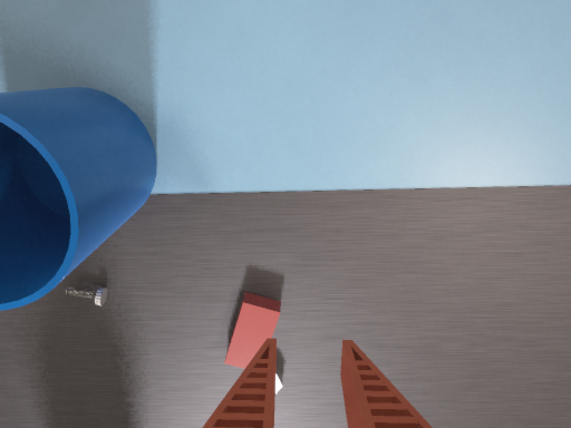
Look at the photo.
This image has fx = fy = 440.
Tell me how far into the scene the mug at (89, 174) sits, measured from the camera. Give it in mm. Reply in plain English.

Maybe 186mm.

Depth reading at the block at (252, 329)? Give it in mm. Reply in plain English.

Roughly 293mm from the viewpoint.

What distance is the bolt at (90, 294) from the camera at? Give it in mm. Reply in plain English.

Roughly 294mm.

